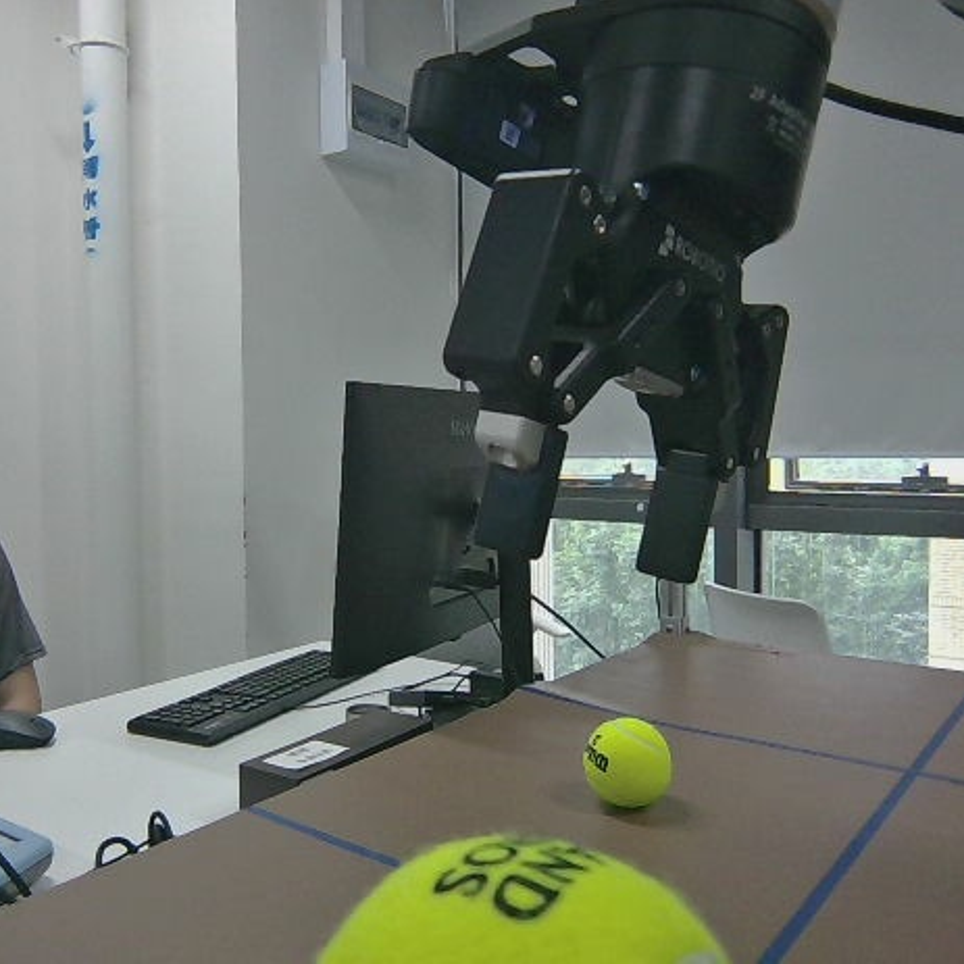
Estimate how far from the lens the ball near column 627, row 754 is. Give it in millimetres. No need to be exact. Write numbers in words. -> Seven hundred forty-four millimetres
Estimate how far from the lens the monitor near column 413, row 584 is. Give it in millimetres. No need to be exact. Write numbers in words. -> One thousand one hundred thirty-nine millimetres
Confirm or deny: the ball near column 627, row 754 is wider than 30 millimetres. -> Yes
